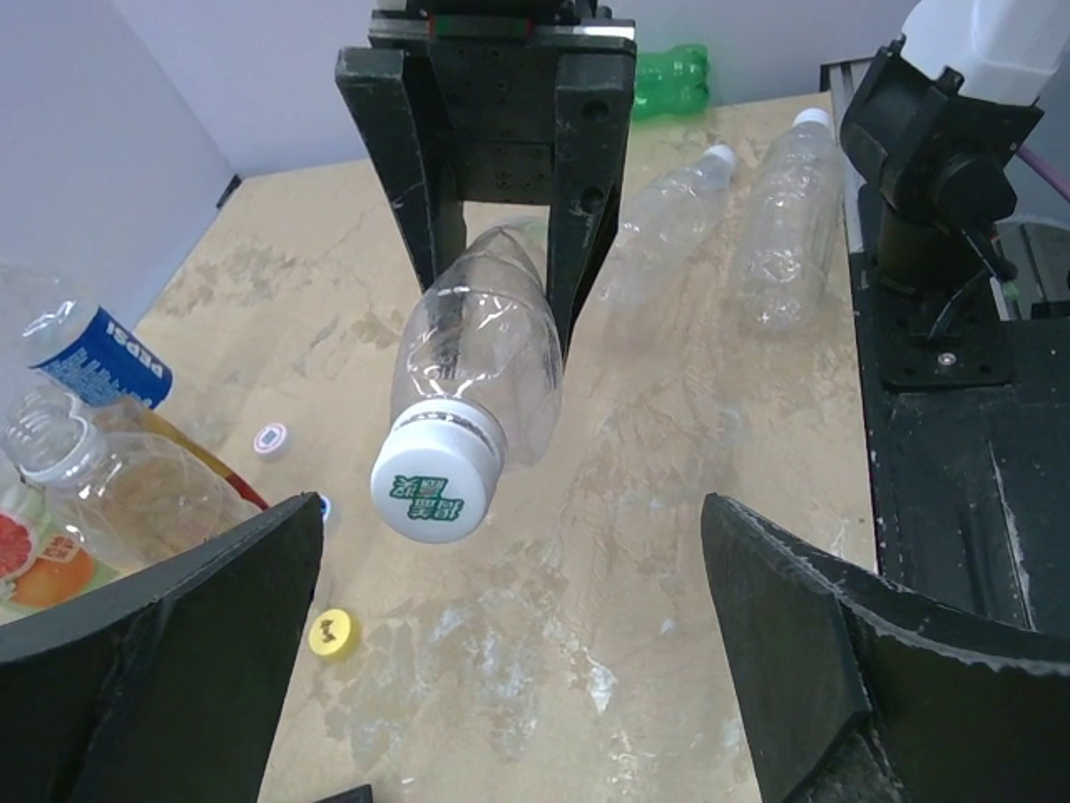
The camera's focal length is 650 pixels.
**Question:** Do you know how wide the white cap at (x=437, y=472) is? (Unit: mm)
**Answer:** 29

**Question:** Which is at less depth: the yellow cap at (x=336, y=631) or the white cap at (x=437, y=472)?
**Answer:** white cap

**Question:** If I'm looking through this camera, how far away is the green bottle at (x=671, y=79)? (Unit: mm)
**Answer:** 622

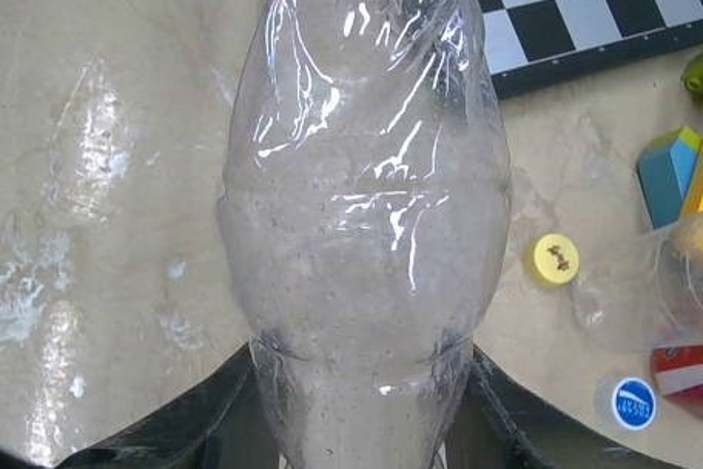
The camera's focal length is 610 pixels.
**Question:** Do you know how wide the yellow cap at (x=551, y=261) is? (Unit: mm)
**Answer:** 29

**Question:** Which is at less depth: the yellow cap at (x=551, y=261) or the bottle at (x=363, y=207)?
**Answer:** bottle

